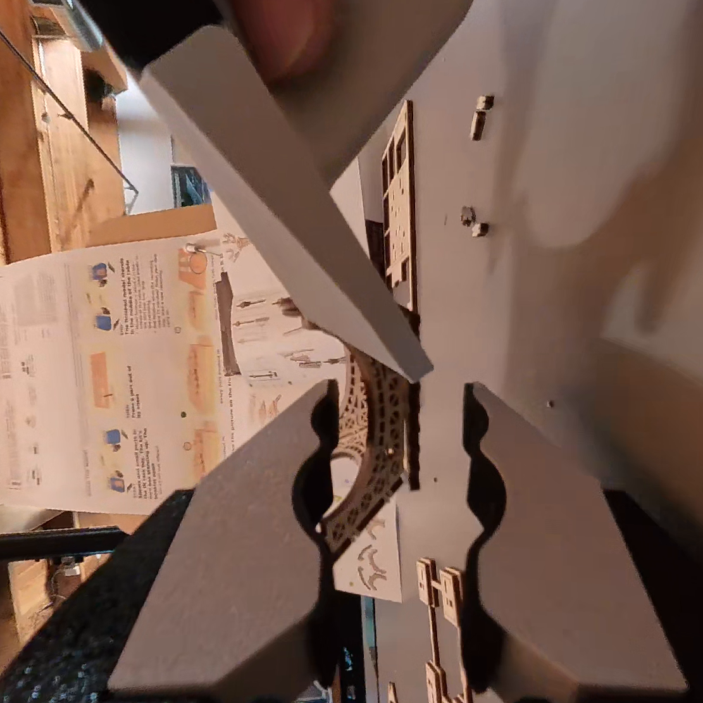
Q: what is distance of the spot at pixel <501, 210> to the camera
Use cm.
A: 17 cm
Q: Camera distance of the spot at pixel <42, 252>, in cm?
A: 553 cm
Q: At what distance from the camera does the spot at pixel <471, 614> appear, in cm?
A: 7 cm
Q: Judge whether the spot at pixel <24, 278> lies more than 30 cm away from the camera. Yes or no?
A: Yes
